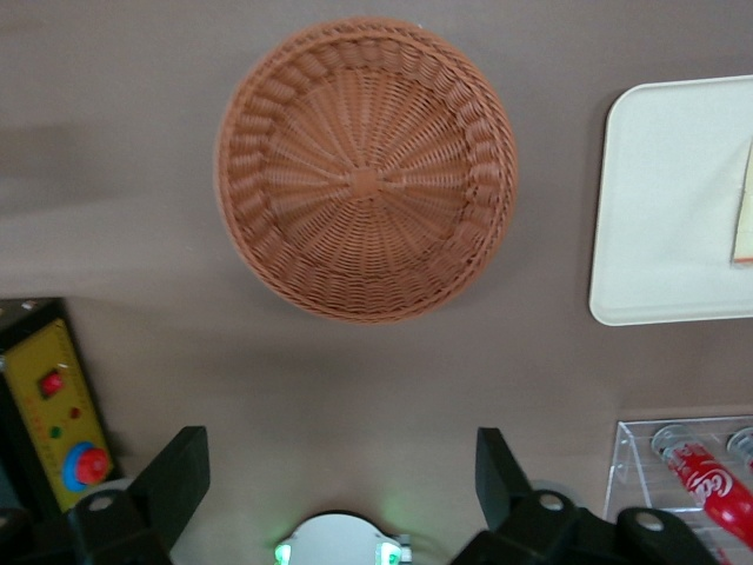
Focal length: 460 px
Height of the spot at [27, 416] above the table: 4.2 in.
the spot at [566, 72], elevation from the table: 0.0 in.
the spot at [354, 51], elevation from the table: 1.4 in.
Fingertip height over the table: 14.6 in.
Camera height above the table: 19.8 in.
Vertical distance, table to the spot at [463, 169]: 0.6 in.
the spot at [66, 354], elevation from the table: 1.2 in.
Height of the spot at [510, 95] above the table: 0.0 in.
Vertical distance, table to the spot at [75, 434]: 2.4 in.
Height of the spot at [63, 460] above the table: 3.5 in.
